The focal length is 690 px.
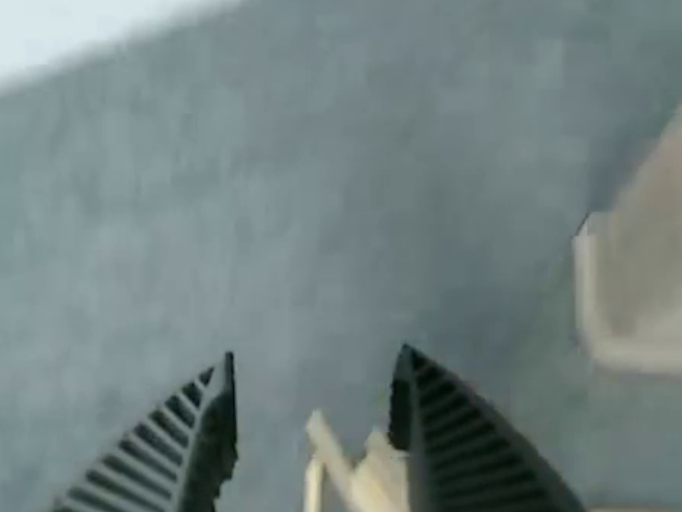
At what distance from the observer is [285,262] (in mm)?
348

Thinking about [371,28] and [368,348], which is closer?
[368,348]

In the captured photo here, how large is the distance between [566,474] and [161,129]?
0.880 feet

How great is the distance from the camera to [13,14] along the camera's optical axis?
353mm

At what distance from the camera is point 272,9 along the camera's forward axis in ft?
1.334

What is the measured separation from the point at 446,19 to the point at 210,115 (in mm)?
144

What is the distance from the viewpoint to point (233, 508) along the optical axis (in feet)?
1.016

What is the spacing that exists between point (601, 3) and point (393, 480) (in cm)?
28.0

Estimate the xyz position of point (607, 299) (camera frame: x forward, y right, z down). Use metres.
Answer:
(0.298, 0.111, 0.018)

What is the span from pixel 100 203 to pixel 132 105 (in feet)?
0.207

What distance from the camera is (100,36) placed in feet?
1.282

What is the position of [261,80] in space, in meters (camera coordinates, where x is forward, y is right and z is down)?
(0.390, -0.045, -0.099)

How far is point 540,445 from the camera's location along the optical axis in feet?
1.023

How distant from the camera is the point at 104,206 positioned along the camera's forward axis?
0.367 meters

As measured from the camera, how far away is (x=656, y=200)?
256 mm

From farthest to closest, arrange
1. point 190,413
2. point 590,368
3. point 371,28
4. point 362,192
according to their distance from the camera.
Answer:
point 371,28 > point 362,192 > point 590,368 > point 190,413

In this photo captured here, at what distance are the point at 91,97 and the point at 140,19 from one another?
5.3 cm

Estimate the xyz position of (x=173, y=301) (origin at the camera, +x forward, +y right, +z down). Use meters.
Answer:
(0.345, -0.084, 0.023)

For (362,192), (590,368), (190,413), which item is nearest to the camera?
(190,413)

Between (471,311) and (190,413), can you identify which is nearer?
(190,413)

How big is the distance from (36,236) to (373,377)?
19.6 centimetres

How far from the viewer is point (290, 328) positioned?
336 mm

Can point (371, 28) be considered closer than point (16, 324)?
No
